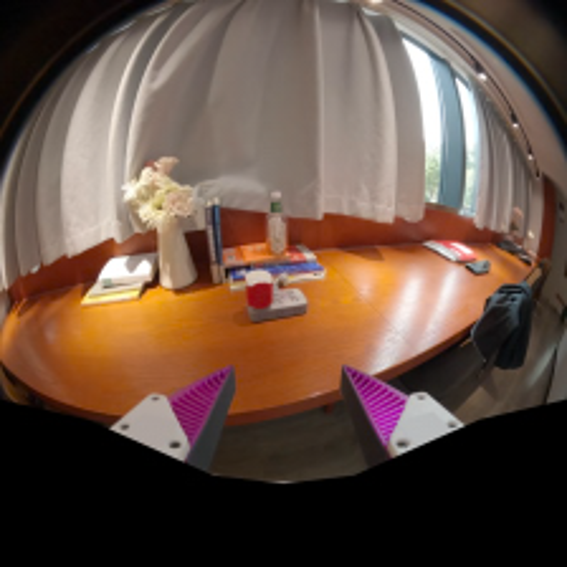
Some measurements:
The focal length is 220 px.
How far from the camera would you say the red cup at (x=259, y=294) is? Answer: 47.2 cm
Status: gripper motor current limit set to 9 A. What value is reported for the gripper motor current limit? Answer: The gripper motor current limit is reported as 9 A.
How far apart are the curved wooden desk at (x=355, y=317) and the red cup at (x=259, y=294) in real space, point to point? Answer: 23.9 cm
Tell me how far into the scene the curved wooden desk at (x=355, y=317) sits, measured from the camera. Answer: 51.6 cm
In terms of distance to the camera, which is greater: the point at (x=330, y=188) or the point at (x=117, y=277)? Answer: the point at (x=330, y=188)
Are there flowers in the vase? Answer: Yes, there are.
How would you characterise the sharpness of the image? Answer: Somewhat soft, with limited fine detail.
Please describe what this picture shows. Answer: A two-jawed gripper faces a wooden desk holding a vase of flowers, books, a bottle and a red and white cup, with pale curtains behind it.
